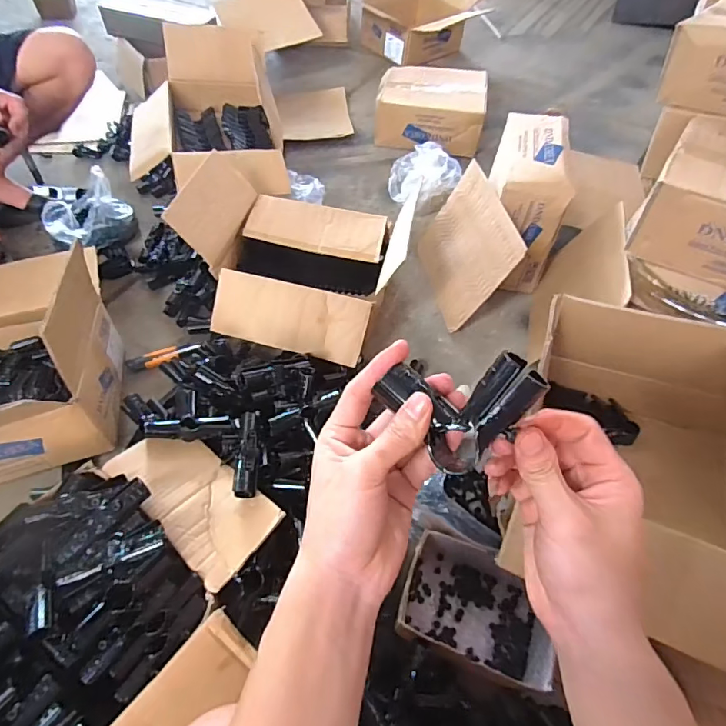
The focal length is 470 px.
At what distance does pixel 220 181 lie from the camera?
100.8 centimetres

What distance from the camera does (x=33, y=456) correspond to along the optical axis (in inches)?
29.76

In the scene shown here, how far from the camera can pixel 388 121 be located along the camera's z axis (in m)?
1.438

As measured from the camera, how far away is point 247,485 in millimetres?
692

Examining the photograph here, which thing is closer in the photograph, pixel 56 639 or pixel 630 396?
pixel 56 639

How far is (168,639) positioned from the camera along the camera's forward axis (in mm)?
590

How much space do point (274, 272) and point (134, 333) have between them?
1.162 ft

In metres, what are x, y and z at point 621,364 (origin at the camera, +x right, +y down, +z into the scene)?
(0.453, -0.001, 0.844)

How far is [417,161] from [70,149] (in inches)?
42.10

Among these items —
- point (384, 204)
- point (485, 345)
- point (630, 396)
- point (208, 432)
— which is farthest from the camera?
point (384, 204)

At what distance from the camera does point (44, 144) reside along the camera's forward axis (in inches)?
55.78

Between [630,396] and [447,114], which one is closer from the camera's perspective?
[630,396]

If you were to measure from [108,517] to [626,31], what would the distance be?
264.0 cm

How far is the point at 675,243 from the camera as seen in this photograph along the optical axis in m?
0.791

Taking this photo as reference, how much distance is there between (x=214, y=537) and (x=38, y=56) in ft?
3.719

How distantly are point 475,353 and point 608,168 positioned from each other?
2.045ft

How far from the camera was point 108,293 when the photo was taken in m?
1.090

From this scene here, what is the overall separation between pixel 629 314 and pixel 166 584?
795mm

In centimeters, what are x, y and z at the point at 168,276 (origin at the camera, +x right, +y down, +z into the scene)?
(-45.4, -20.5, 107.3)

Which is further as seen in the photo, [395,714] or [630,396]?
[630,396]

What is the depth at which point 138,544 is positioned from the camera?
1.960 feet

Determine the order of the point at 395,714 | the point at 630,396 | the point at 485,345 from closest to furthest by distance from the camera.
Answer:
the point at 395,714 < the point at 630,396 < the point at 485,345

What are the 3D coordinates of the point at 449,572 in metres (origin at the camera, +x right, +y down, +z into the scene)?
(0.137, 0.335, 0.776)
